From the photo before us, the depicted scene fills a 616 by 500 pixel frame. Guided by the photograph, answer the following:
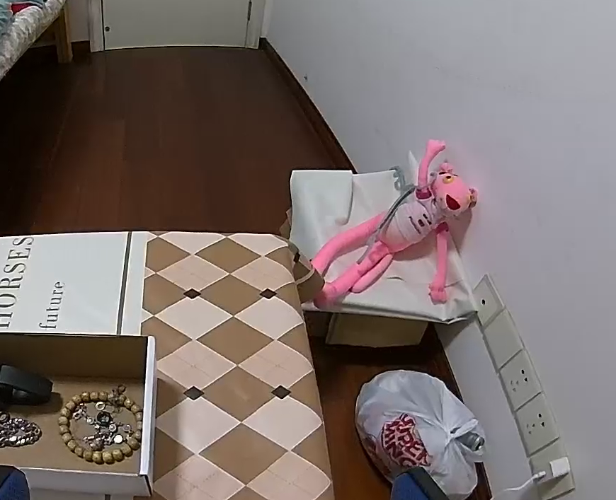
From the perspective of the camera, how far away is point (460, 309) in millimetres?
884

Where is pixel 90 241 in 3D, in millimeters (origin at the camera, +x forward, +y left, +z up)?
(488, 261, 18)

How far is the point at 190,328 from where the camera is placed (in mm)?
432

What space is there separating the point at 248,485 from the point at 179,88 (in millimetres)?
1845

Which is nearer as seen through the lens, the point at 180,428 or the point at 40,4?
the point at 180,428

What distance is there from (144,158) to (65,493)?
1.27 m

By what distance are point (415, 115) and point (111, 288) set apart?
34.90 inches

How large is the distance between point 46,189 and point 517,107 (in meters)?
1.29

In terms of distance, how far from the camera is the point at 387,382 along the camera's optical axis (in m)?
0.87

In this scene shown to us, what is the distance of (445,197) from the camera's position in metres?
0.84

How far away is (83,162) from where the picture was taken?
1.32 metres

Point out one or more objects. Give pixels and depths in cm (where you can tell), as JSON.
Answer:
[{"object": "pink plush toy", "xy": [396, 233], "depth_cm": 93.8}, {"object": "wooden bead bracelet", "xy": [99, 421]}, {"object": "silver chain", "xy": [5, 434]}, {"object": "white plastic bag", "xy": [417, 431], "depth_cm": 69.0}, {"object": "black band", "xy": [10, 388]}]

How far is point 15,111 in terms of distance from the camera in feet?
5.01

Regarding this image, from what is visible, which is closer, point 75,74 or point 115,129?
point 115,129

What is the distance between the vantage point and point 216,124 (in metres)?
1.64

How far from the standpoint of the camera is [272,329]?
456mm

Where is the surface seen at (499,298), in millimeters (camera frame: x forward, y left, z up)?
(805, -382, -76)

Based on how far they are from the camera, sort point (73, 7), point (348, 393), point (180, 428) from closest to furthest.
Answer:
point (180, 428) < point (348, 393) < point (73, 7)
